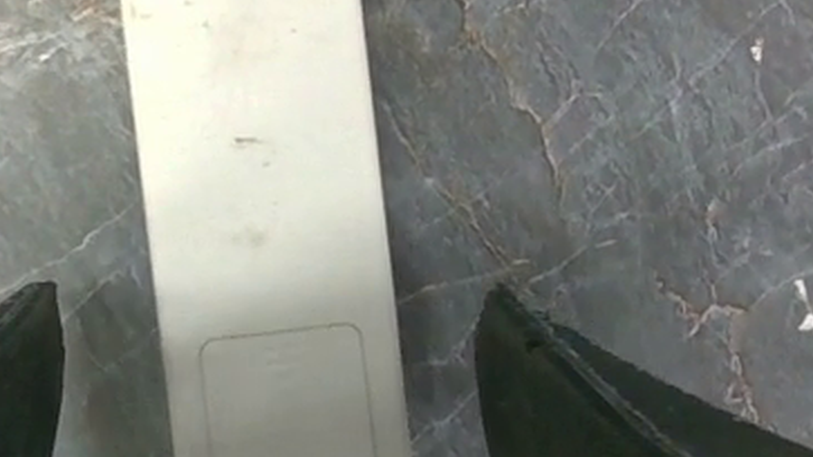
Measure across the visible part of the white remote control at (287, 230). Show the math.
Actual size ≈ 3.4 cm
Endpoints: (150, 246), (384, 219)
Apparent size = √((384 - 150)² + (246 - 219)²) = 236 px
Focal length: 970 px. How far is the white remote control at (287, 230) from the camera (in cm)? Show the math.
Distance = focal length × actual size / apparent size = 970 × 3.4 / 236 = 14.0 cm
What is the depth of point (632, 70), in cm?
16.3
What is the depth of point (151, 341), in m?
0.16
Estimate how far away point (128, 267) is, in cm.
16.3
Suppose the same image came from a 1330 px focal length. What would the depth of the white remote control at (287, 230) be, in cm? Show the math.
Distance = focal length × actual size / apparent size = 1330 × 3.4 / 236 = 19.2 cm
